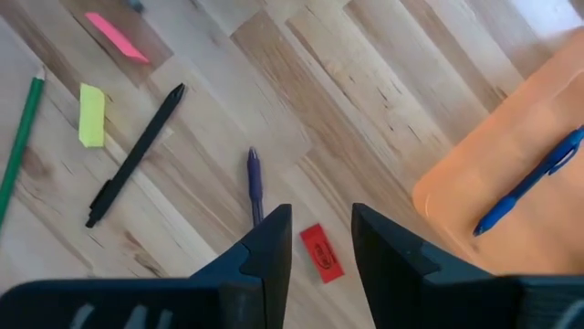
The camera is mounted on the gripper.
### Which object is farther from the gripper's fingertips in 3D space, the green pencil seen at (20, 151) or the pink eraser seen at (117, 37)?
green pencil

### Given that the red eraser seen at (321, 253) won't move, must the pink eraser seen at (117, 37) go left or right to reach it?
right

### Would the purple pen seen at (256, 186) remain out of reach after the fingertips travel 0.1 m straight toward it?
yes

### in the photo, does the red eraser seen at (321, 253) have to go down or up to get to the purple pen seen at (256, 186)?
up

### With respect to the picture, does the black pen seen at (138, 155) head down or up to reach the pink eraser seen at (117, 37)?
up

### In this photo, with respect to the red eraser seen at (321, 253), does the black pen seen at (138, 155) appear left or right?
left

